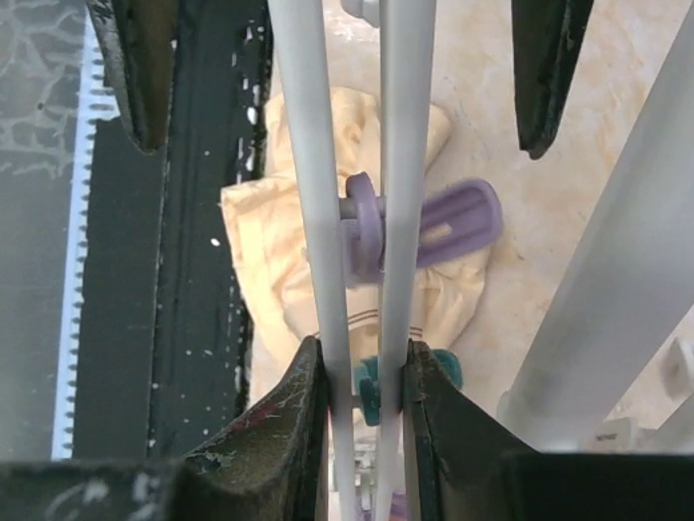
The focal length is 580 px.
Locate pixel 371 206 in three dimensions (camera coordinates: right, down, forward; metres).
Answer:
(0.004, -0.009, 0.098)

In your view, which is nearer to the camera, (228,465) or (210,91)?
(228,465)

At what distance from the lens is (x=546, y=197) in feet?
1.339

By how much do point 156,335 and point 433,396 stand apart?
13.80 inches

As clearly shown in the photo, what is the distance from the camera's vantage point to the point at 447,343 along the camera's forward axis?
1.302ft

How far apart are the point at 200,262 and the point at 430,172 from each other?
0.577ft

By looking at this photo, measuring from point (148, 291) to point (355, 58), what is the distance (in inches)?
8.80

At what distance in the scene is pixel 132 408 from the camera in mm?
415

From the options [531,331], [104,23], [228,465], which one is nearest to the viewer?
[228,465]

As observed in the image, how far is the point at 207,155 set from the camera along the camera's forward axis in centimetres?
42.4

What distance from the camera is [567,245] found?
40.5cm

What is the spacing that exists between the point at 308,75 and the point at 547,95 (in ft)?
0.225

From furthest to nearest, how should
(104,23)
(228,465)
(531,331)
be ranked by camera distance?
(531,331)
(104,23)
(228,465)

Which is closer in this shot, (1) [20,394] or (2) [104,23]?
(2) [104,23]

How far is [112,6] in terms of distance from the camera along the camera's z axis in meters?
0.115

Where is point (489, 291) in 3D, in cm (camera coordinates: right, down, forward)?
(10.2, 2.2, 40.7)

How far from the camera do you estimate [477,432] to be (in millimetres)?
85

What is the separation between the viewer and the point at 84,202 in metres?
0.424

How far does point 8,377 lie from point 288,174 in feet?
0.797

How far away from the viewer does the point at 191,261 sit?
42.0 centimetres

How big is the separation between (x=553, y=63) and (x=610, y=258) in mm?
45

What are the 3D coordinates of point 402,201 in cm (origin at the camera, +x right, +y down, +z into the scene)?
(0.9, -0.9, 9.1)
